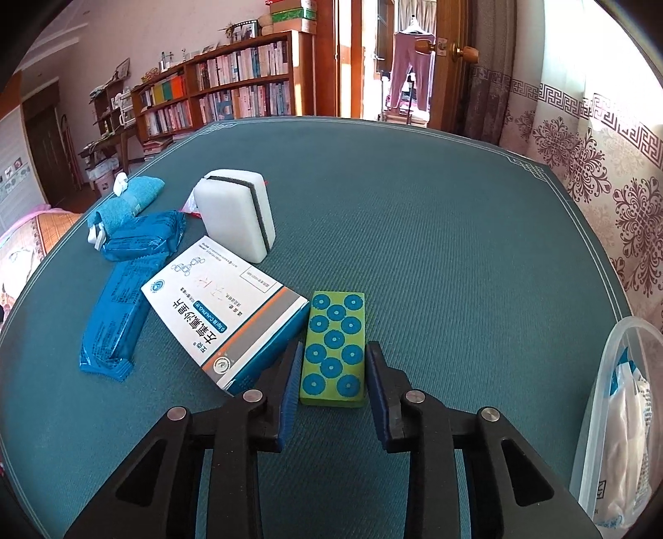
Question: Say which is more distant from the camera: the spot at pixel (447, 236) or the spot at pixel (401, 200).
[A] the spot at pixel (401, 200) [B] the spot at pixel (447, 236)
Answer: A

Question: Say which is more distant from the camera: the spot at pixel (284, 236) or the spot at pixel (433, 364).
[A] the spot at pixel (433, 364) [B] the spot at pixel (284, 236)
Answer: B

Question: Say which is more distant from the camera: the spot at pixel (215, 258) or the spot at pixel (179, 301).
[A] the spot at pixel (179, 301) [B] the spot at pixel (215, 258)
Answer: B

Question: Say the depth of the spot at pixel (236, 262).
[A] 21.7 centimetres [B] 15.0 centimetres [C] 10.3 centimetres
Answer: B

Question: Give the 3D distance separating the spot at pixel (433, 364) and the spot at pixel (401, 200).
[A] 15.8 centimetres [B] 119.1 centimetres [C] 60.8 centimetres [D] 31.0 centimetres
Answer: A

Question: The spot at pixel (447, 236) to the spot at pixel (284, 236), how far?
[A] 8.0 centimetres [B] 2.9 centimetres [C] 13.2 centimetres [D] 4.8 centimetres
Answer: C

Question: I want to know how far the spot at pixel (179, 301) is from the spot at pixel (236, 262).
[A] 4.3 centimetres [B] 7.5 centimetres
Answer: A

